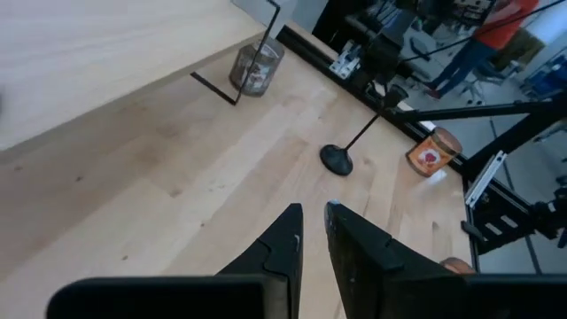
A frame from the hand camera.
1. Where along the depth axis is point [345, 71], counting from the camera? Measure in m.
0.756 metres.
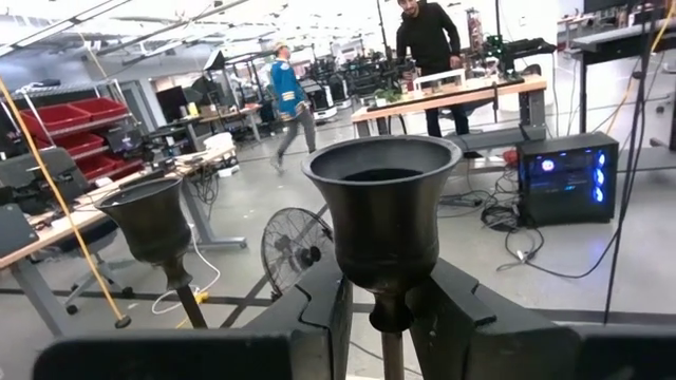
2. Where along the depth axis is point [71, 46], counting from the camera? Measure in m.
4.615 metres.
